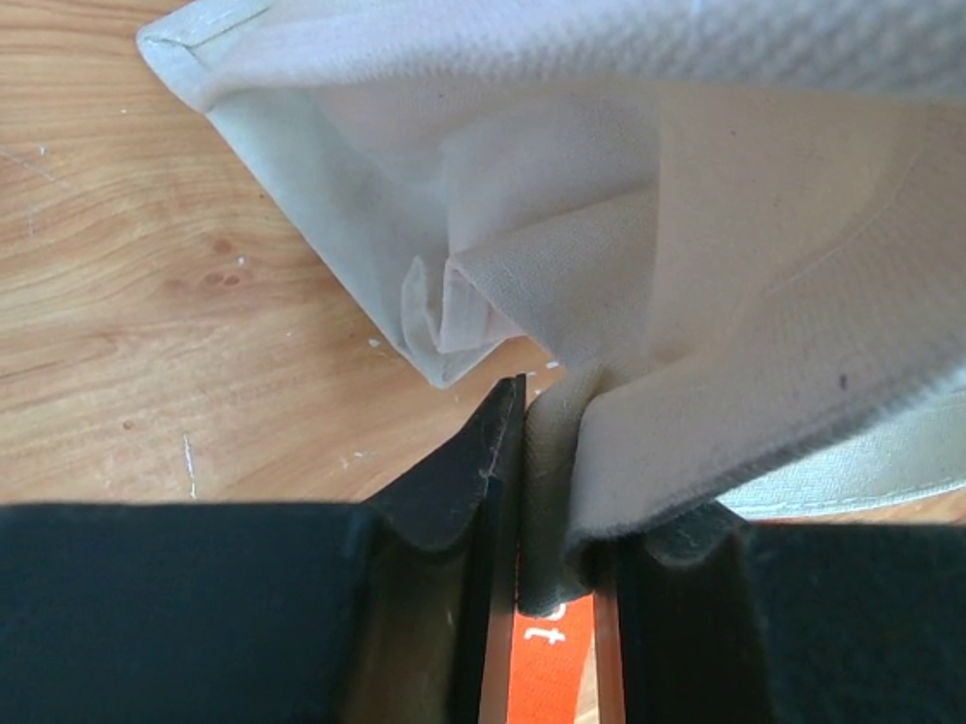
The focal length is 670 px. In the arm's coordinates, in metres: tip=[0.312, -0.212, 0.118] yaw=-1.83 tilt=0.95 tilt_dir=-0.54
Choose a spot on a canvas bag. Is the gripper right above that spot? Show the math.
Canvas bag: at (758, 155)
Spot straight below the gripper: (458, 372)
Offset right in the picture: about -0.003 m
Offset up in the picture: about 0.038 m
Picture right, in the arm's axes = (cos(yaw), sin(yaw)) = (cos(-1.83), sin(-1.83)) = (-0.256, -0.967)
Picture up, in the arm's axes = (-sin(yaw), cos(yaw)) = (0.967, -0.256)
Move = offset right * picture right + offset up * picture up = -0.003 * (-0.256, -0.967) + 0.038 * (0.967, -0.256) = (0.038, -0.007) m
Target = tip + move = (0.312, -0.212) + (0.038, -0.007) = (0.350, -0.219) m
Distance to move = sqrt(0.038^2 + (-0.007)^2) = 0.039 m
Lined up (within 0.02 m)? 0.039 >= 0.02, so no
